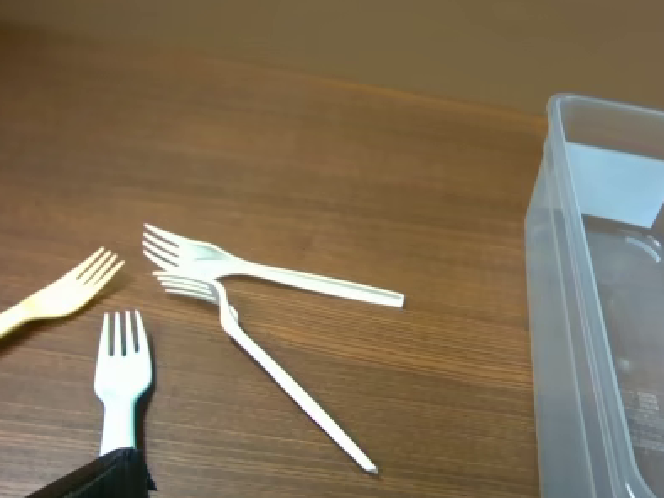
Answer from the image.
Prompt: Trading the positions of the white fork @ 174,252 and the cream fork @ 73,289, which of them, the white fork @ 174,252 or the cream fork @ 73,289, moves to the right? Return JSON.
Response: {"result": "the cream fork"}

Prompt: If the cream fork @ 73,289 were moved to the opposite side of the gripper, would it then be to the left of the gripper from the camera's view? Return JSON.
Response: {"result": "no"}

